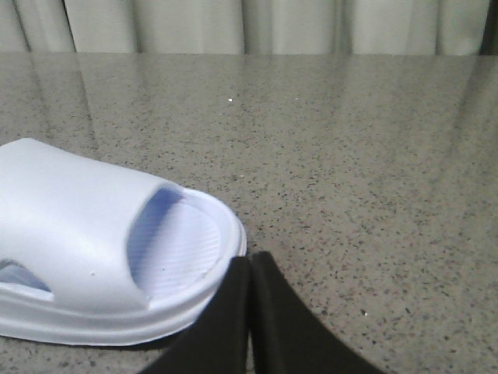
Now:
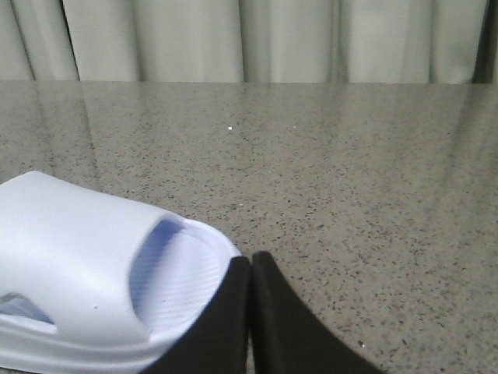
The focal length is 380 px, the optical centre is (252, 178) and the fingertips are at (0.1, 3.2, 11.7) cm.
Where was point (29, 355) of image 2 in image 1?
[27, 323]
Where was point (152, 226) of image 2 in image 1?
[149, 195]
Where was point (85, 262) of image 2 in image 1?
[82, 230]
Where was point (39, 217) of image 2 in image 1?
[33, 184]
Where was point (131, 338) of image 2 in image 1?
[130, 305]
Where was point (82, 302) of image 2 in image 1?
[79, 269]
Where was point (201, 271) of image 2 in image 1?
[201, 240]
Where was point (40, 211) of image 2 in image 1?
[35, 178]
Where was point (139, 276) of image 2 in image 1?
[137, 246]
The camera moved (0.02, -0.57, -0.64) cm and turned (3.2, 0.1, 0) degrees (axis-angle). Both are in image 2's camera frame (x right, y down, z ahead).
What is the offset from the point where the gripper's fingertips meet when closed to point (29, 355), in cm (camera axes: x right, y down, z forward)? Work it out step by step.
Same point in image 1: (27, 323)
Lens distortion: small
Corrected for the turn = (27, 323) rotated by (-3.2, -0.1, 0) degrees = (21, 348)
Disparity in x = 21 - 29 = -8 px, too small to triangulate
Estimated depth ≈ 16.3 cm
Right of the camera ≈ -9.4 cm
Down from the camera ≈ 7.5 cm
From the fingertips = (right, down, depth) - fingertips = (-9.4, 7.5, 16.3) - (0.1, 3.2, 11.7) = (-9.5, 4.3, 4.6) cm
If I closed now, would that point be between the fingertips? no
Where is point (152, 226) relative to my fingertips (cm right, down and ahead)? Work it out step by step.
Same point in image 1: (149, 195)
Lens distortion: small, but the shift is too small to rely on once the turn is undone
Estimated depth ≈ 19.1 cm
Right of the camera = (x - centre x) * depth / focal length = (152 - 252) * 19.1 / 380 = -5.0 cm
Down from the camera = (y - centre y) * depth / focal length = (226 - 178) * 19.1 / 380 = 2.4 cm
From the fingertips = (right, down, depth) - fingertips = (-5.0, 2.4, 19.1) - (0.1, 3.2, 11.7) = (-5.1, -0.8, 7.4) cm
If I closed now, would that point be between the fingertips? no
